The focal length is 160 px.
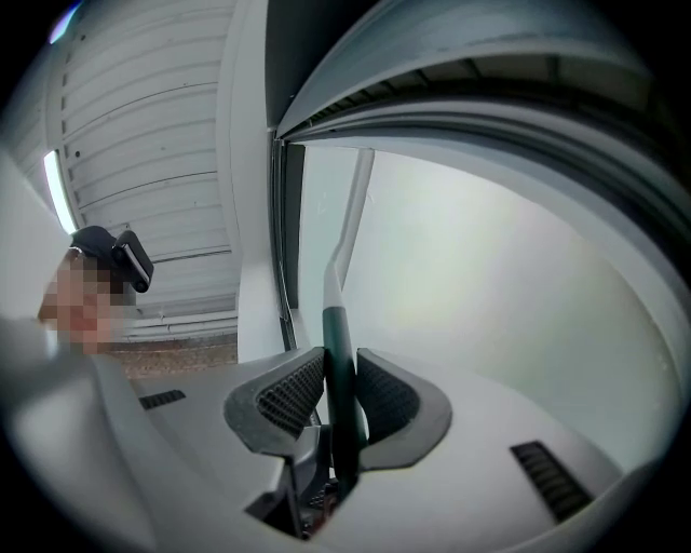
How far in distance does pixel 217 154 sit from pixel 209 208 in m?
0.525

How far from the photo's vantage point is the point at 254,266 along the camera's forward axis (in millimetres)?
1172

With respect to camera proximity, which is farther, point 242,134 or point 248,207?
point 248,207

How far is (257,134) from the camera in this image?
2.583ft

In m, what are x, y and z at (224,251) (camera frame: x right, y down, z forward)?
(-1.217, -0.218, 1.442)

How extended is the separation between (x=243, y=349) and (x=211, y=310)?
1.431m

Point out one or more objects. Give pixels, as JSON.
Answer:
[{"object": "pale grey pole", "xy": [348, 232]}]

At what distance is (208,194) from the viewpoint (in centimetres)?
106.5

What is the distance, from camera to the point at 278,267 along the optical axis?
612 mm

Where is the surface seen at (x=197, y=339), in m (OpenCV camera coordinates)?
(-1.814, 0.834, 1.532)

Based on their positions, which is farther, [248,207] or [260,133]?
[248,207]

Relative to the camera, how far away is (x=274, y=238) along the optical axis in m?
0.531

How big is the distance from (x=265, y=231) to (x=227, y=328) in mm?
1271

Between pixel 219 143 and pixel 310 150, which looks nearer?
pixel 310 150

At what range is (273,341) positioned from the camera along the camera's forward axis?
78.0cm

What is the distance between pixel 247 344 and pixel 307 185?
0.794 meters

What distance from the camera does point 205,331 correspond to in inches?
59.06

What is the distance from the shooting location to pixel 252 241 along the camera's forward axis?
1253 millimetres
